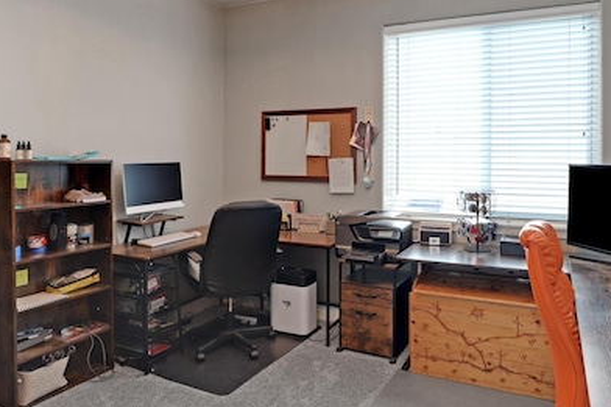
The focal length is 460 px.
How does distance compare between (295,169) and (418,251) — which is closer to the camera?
(418,251)

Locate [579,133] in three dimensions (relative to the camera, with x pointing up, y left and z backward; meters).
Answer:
(0.48, -1.86, -2.96)

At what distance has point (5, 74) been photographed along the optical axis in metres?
2.73

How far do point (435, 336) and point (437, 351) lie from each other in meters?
0.10

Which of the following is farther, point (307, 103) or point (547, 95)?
point (307, 103)

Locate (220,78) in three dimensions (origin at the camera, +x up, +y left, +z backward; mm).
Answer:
(1196, 794, -4350)

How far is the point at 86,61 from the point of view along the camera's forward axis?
317 cm

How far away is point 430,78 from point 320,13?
1.13 meters

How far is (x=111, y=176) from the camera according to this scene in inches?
122

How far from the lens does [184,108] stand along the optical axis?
398cm

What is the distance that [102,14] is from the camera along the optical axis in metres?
3.23

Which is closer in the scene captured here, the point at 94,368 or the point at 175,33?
the point at 94,368

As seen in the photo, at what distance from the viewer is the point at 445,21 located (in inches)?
130

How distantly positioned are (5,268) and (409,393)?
7.78ft

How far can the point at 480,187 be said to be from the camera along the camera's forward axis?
3330 mm

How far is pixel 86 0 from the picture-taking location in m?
3.12

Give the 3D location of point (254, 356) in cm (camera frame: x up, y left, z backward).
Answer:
(-103, 33, -331)

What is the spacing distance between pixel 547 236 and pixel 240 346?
2474mm

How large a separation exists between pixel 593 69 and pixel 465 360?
2.08 m

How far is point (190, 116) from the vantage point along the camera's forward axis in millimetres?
4051

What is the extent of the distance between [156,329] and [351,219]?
5.16 feet
